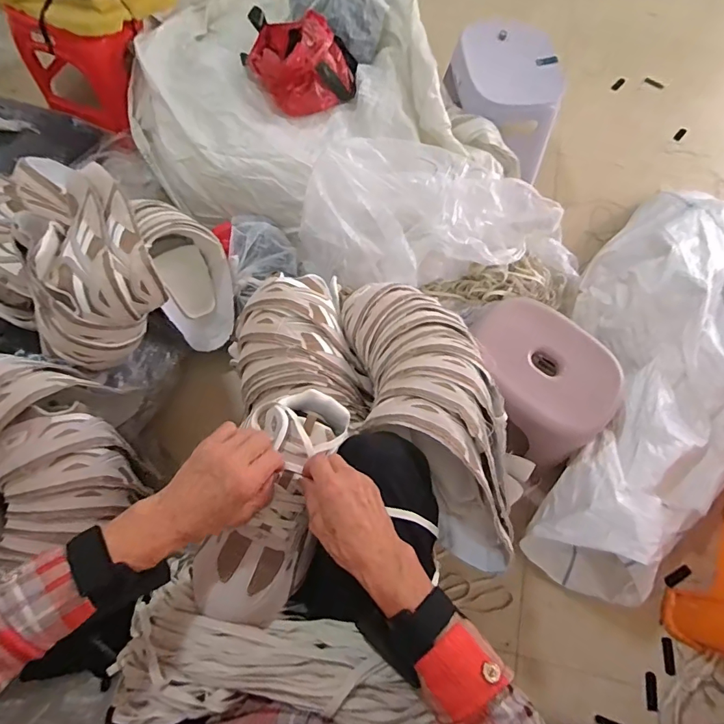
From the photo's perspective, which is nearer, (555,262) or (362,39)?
(555,262)

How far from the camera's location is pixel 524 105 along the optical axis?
959 millimetres

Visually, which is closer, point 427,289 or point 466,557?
point 466,557

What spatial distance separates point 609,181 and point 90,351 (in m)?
1.332

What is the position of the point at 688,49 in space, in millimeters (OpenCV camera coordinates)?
(1064, -1019, 1401)

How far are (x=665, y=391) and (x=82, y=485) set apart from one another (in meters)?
0.978

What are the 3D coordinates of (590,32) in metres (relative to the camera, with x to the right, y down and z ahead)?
(0.778, -1.122, 1.466)

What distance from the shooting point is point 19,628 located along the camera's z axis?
0.301m

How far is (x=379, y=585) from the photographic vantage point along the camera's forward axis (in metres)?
0.351

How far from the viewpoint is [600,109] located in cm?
130.3

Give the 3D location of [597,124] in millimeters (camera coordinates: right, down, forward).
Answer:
(707, -713, 1292)

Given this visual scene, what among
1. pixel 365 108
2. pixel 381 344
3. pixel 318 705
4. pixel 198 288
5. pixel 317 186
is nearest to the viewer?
pixel 318 705

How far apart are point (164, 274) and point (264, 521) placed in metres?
0.615

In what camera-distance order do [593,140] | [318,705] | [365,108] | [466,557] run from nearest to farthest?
[318,705] < [466,557] < [365,108] < [593,140]

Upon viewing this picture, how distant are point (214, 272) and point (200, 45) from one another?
57.0 centimetres

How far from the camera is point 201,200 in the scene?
3.227 ft

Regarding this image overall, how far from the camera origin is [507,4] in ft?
5.162

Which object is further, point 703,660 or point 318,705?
point 703,660

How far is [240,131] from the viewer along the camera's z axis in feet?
3.043

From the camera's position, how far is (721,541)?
79.9cm

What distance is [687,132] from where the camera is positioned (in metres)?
1.232

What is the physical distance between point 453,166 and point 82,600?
84.0 centimetres

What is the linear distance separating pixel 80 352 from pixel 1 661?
488 mm
